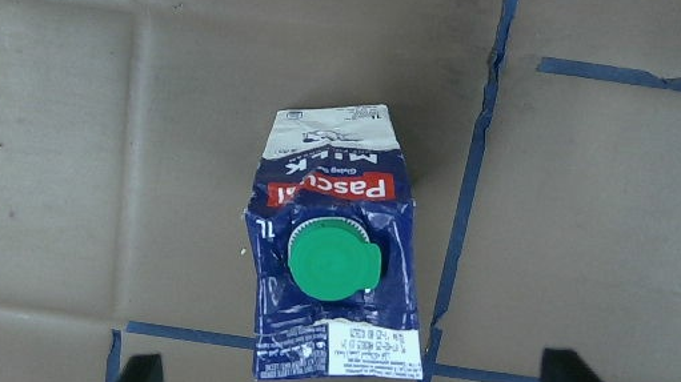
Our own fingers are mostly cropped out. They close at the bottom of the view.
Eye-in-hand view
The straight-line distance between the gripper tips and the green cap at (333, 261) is 80mm.
